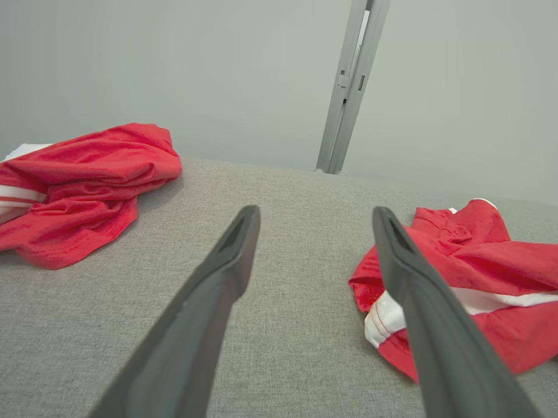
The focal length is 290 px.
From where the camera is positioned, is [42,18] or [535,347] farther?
[42,18]

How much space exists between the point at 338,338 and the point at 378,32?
25.79 inches

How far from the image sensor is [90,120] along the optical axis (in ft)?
2.323

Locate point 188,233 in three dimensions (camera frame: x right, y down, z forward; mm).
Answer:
(-88, 24, 290)

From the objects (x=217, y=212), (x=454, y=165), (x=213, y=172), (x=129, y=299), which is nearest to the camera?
(x=129, y=299)

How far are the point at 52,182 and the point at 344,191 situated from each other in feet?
1.091

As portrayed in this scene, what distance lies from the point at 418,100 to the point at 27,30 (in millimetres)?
892

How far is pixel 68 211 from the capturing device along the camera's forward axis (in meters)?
0.254

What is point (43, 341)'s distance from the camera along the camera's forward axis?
0.640 feet

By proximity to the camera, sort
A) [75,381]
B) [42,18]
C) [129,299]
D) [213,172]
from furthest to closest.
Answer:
[42,18] → [213,172] → [129,299] → [75,381]

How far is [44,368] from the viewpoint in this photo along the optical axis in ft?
0.597

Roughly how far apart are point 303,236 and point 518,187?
90.7 cm

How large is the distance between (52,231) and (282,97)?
0.560m

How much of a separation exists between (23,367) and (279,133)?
25.25 inches

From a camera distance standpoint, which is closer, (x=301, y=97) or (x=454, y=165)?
(x=301, y=97)

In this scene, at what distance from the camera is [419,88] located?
666 millimetres

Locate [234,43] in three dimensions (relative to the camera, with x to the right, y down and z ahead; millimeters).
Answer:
(-97, -364, 618)

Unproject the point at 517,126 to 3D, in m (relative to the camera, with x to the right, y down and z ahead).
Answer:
(0.667, -0.233, 0.715)

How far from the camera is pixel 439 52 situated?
0.621 metres

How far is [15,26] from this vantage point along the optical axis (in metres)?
0.597

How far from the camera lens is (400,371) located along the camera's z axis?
7.66 inches

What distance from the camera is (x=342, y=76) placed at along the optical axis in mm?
654

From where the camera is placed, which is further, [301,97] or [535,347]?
[301,97]
